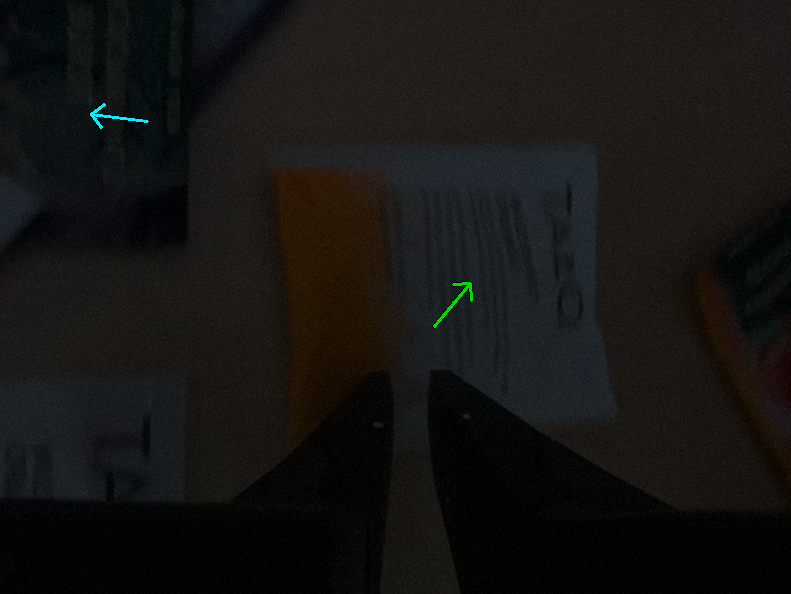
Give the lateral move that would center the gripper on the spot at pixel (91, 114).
5.5 centimetres left.

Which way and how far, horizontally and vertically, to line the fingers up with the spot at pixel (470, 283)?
1.9 centimetres right, 1.8 centimetres up.

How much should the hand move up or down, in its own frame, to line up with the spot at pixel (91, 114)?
5.5 centimetres up.

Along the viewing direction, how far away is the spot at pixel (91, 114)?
9.5 centimetres.

